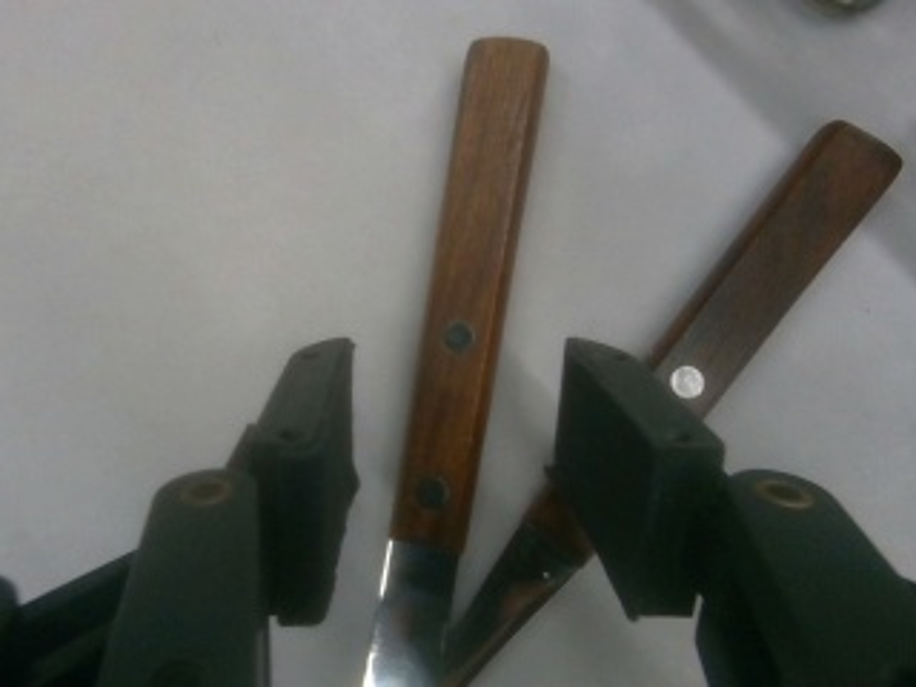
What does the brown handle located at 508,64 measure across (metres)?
0.014 m.
